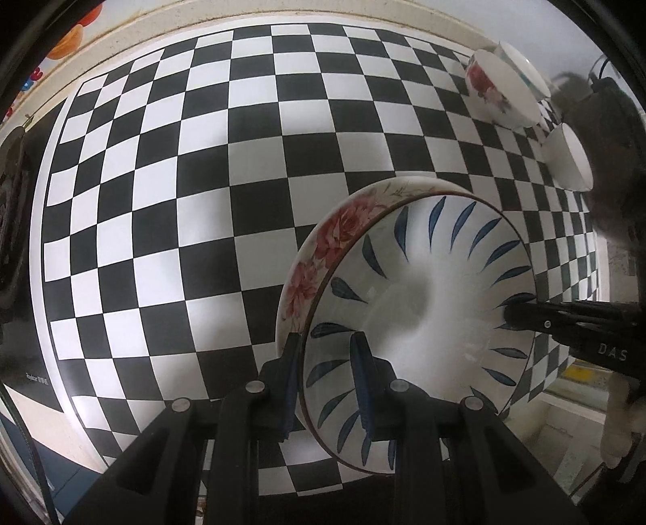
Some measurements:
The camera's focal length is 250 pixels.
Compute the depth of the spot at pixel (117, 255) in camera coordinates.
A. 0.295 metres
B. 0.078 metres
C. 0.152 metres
C.
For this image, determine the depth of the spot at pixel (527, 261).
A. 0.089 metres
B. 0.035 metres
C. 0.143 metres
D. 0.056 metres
C.
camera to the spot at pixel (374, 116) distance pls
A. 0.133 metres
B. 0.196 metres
B.
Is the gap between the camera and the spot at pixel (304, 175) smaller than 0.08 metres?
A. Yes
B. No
B.
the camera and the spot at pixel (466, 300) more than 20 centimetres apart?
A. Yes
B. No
B.
